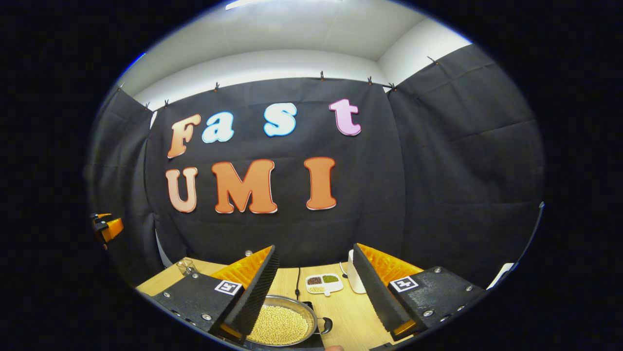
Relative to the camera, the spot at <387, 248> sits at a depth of 34 inches.
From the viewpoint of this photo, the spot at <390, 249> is 34 inches away.
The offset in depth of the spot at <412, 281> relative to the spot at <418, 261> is -25 inches.
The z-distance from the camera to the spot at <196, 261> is 26 inches.
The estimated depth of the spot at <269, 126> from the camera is 33 inches.
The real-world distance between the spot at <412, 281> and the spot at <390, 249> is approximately 41 inches.
